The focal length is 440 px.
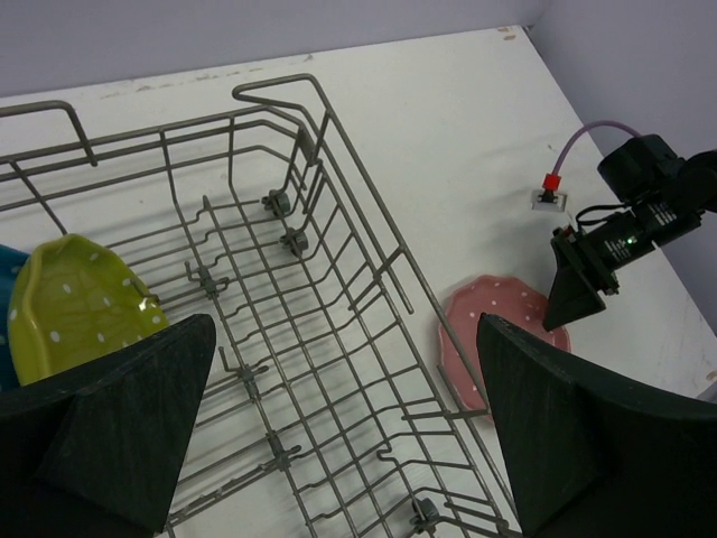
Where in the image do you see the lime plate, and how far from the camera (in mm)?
(78, 308), 314 mm

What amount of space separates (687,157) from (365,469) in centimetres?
68.4

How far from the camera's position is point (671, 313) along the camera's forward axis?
68.0 centimetres

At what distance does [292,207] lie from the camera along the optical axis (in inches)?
19.42

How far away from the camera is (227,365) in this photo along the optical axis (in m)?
0.452

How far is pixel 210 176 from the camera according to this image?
0.516 meters

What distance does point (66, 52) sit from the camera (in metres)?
0.464

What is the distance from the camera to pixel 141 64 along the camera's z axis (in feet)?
1.697

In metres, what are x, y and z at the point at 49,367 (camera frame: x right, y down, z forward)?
(-0.171, 0.051, 0.237)

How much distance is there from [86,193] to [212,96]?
0.636ft

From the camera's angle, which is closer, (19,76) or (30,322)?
(30,322)

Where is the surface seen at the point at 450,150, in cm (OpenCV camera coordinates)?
(13.2, -18.3, 64.7)

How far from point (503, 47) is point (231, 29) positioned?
48.4cm

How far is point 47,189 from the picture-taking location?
1.490ft

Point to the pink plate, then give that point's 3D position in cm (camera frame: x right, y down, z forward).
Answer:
(499, 300), at (18.0, 3.5, 57.5)

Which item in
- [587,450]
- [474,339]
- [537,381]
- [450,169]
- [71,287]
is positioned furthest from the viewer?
[450,169]

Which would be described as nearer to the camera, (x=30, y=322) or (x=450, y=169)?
(x=30, y=322)

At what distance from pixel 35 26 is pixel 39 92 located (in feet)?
0.275

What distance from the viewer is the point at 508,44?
0.774 metres
